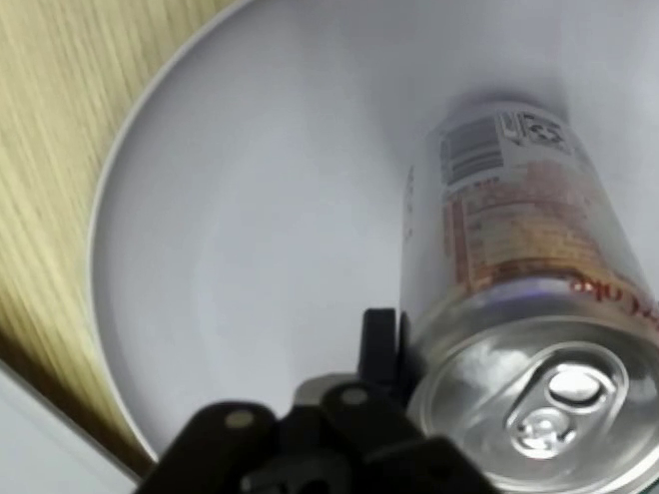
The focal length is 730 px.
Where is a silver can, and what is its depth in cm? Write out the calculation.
Pixel: (533, 281)
Edge pixels: (402, 315), (652, 295)
Apparent size = sqrt((652 - 402)^2 + (315 - 295)^2) = 251 px
Actual size: about 4.9 cm
Distance = focal length * actual size / apparent size = 730 * 4.9 / 251 = 14.3 cm
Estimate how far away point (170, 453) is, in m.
0.11
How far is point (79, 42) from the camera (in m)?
0.23
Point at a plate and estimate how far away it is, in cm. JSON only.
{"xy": [264, 216], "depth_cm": 25.1}
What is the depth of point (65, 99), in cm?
23.9
